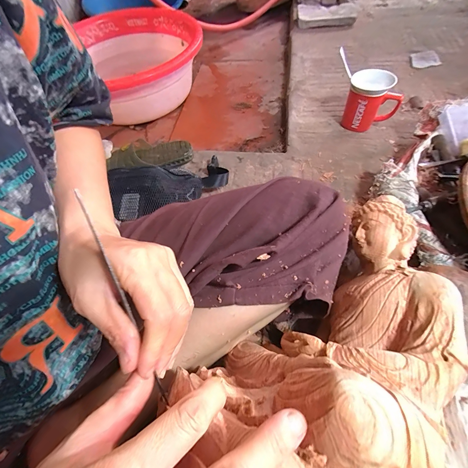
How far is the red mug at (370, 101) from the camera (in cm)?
57.1
